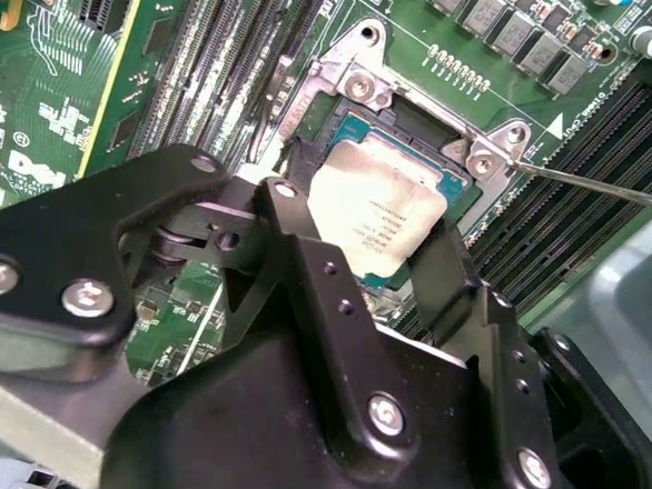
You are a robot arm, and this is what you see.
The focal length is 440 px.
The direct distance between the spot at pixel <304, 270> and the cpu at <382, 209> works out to 2.6 in.
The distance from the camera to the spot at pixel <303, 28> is 4.9 in.
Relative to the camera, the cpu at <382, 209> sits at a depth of 5.8 in.
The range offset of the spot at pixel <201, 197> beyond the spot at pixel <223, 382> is 1.5 in.
